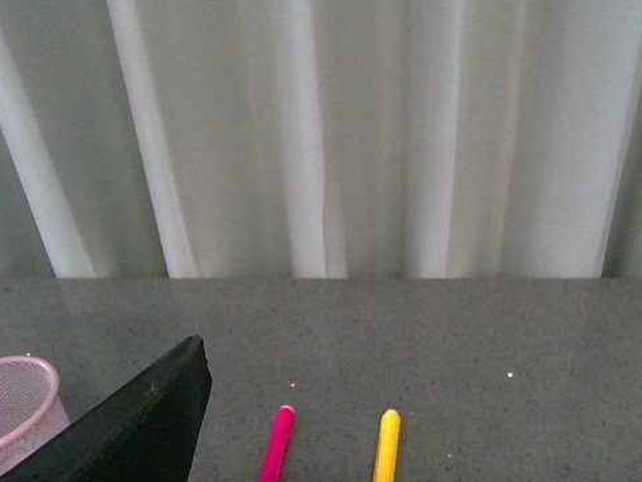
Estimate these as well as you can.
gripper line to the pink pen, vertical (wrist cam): down by 29 centimeters
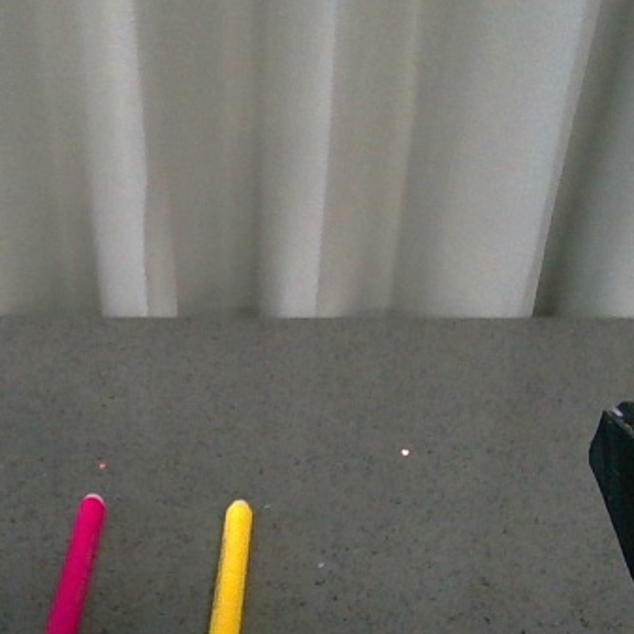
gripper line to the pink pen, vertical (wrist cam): down by 29 centimeters
